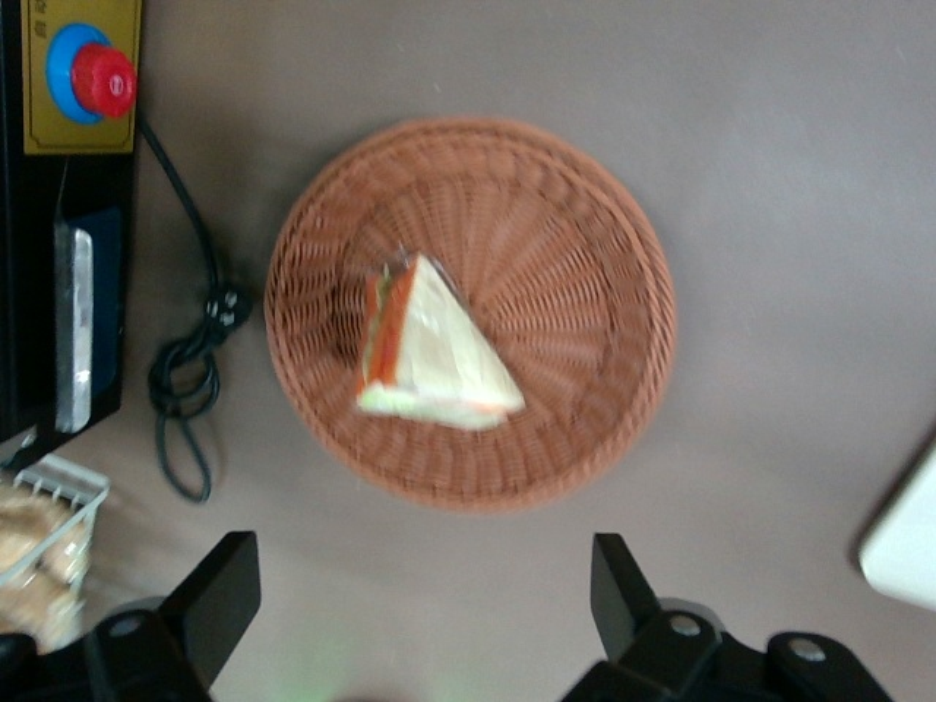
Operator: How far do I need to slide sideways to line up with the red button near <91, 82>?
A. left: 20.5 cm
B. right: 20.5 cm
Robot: A. left: 20.5 cm
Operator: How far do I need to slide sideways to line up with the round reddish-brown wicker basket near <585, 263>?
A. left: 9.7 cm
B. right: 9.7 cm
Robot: B. right: 9.7 cm
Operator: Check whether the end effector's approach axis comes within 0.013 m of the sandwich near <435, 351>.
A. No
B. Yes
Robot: A. No
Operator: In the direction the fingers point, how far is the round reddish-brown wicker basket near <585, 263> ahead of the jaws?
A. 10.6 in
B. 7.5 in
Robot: A. 10.6 in
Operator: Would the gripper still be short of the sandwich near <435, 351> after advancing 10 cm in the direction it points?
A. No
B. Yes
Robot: B. Yes
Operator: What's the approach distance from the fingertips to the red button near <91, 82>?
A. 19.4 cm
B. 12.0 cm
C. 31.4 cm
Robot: A. 19.4 cm
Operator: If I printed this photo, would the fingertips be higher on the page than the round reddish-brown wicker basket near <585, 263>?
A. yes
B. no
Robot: B. no
